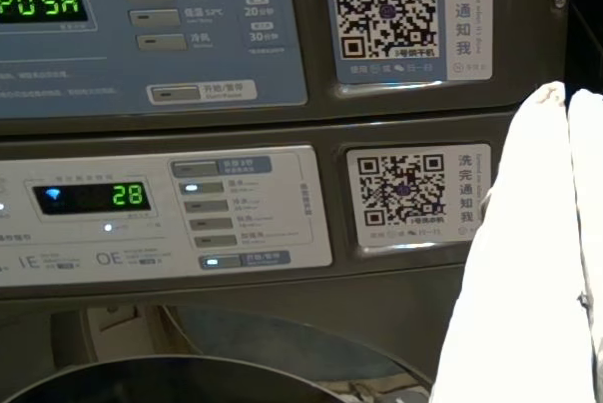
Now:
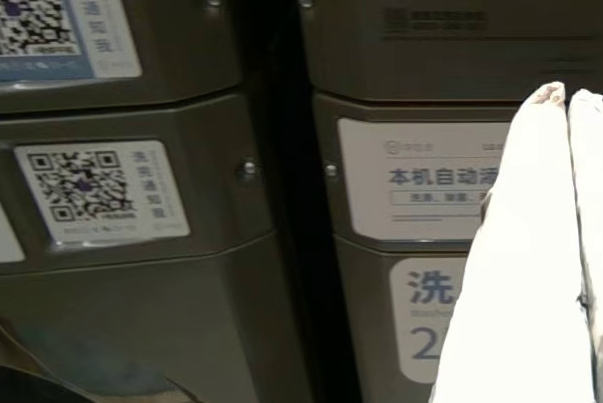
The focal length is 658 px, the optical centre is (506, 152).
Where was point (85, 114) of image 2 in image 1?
[425, 117]
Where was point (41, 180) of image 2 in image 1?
[363, 184]
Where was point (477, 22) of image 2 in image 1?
out of view
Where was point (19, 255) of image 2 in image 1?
[328, 259]
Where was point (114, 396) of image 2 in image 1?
[370, 400]
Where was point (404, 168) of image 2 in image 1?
out of view
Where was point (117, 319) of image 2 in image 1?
[397, 323]
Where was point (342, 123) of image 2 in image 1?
out of view
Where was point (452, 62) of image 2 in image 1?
out of view
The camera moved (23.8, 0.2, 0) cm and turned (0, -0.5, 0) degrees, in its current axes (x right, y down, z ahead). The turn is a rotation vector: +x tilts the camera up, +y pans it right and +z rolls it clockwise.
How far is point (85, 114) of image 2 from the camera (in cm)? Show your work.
Match in image 1: (425, 117)
Lens distortion: small
Without the rotation = (425, 117) rotated by (0, 0.5, 0) degrees = (431, 117)
Disparity in x = 431 − 85 = 346 px
Pixels from centre = 431 − 506 = -75 px
Depth = (focal length × move right − pixels from centre × move ahead) ÷ disparity = (658 × 23.8 − (-75) × 0) ÷ 346 = (15660.4 − 0) ÷ 346 = 15660.4 ÷ 346 = 45.3 cm
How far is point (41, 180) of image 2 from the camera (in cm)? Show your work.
Match in image 1: (363, 184)
Lens distortion: small
Without the rotation = (363, 184) rotated by (0, 0.5, 0) degrees = (369, 184)
Disparity in x = 369 − 41 = 328 px
Pixels from centre = 369 − 506 = -137 px
Depth = (focal length × move right − pixels from centre × move ahead) ÷ disparity = (658 × 23.8 − (-137) × 0) ÷ 328 = (15660.4 − 0) ÷ 328 = 15660.4 ÷ 328 = 47.7 cm
